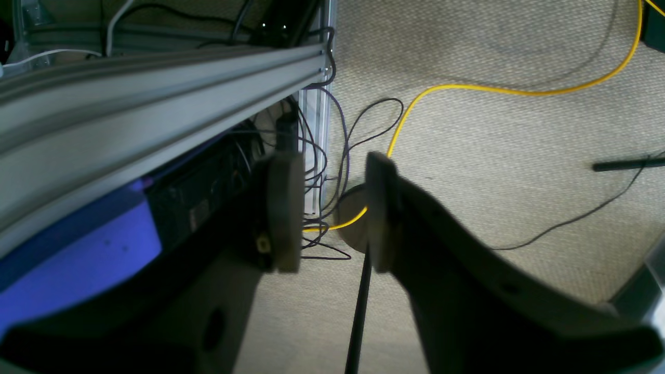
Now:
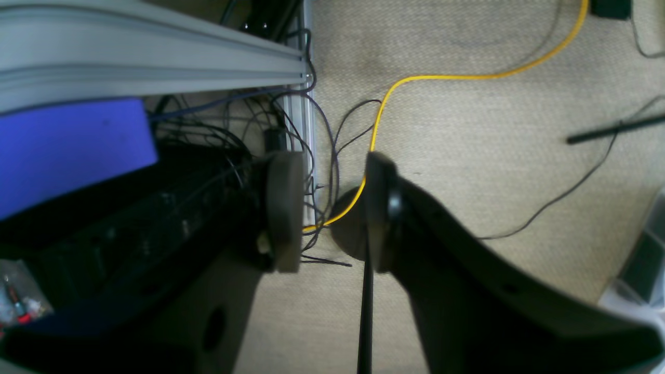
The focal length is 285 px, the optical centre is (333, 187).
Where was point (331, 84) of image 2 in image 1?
[351, 76]
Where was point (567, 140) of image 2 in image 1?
[593, 166]
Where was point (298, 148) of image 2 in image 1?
[309, 141]
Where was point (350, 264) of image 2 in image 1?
[350, 252]
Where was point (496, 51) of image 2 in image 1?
[537, 62]
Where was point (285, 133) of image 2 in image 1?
[297, 124]
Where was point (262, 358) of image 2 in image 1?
[259, 319]
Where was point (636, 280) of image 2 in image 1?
[626, 307]
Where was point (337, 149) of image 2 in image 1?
[351, 144]
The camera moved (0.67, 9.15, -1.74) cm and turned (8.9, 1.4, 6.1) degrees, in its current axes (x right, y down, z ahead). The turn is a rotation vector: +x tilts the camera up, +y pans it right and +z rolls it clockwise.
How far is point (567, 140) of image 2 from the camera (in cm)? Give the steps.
Same point in image 1: (593, 166)
Lens distortion: small
Corrected for the turn = (593, 166) rotated by (-8.9, -1.4, -6.1) degrees = (578, 184)
Parallax in y = 184 - 140 = 44 px
Pixels from centre = 184 - 187 = -3 px
Depth = (focal length * move down - pixels from centre * move ahead) / parallax = (285 * 9.15 - (-3) * (-1.74)) / 44 = (2607.75 - 5.22) / 44 = 2602.53 / 44 = 59.1 cm
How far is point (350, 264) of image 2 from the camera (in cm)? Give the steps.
Same point in image 1: (350, 252)
Lens distortion: small
Corrected for the turn = (350, 252) rotated by (-8.9, -1.4, -6.1) degrees = (353, 299)
Parallax in y = 299 - 264 = 35 px
Pixels from centre = 299 - 187 = 112 px
Depth = (focal length * move down - pixels from centre * move ahead) / parallax = (285 * 9.15 - 112 * (-1.74)) / 35 = (2607.75 - (-194.88)) / 35 = 2802.63 / 35 = 80.1 cm
